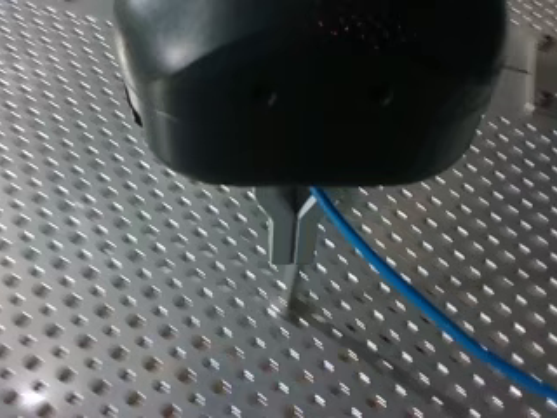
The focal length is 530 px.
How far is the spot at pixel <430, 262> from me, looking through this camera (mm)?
Somewhere near 338 millimetres.
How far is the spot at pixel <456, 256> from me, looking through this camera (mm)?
Somewhere near 346 millimetres.
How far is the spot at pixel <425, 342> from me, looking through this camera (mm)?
Somewhere near 306 millimetres.
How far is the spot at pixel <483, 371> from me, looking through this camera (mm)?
Somewhere near 297 millimetres.
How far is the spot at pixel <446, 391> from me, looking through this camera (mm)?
Somewhere near 289 millimetres.
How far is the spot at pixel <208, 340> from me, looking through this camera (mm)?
Somewhere near 294 millimetres.
